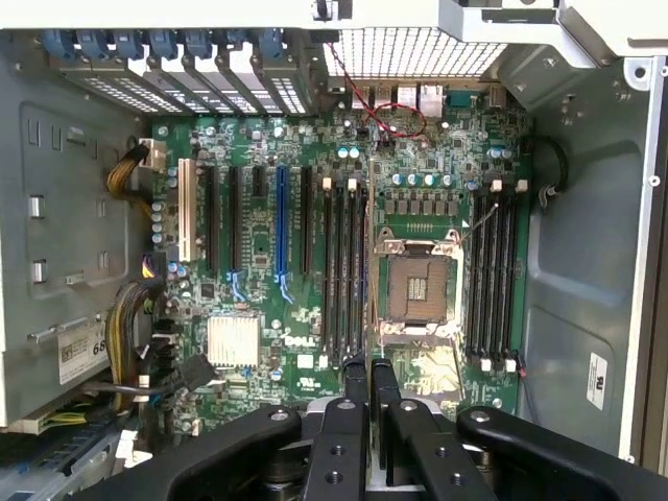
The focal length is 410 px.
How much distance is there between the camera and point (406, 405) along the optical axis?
11.5cm

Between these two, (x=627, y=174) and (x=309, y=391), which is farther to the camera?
(x=309, y=391)

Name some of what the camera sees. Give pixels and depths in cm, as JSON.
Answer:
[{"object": "motherboard", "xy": [262, 262], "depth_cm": 35.6}]

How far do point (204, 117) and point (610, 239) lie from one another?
0.313 meters

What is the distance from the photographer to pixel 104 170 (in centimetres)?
30.2

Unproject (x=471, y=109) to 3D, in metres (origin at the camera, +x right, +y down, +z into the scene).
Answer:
(0.113, -0.120, 0.336)

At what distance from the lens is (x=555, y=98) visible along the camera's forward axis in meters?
0.254

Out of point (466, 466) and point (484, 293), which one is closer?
point (466, 466)

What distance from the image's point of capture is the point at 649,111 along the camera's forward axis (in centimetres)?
19.0

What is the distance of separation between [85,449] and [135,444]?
0.035 metres

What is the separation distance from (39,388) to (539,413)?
34.7cm

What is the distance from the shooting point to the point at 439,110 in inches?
12.22

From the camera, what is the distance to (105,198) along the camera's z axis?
0.304 meters

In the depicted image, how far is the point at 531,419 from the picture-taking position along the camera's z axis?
0.327 metres

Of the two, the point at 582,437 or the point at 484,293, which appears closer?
the point at 582,437

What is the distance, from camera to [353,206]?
0.346m

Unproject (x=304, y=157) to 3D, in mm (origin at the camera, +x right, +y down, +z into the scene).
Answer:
(-25, -83, 348)

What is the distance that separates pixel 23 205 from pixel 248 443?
0.221m
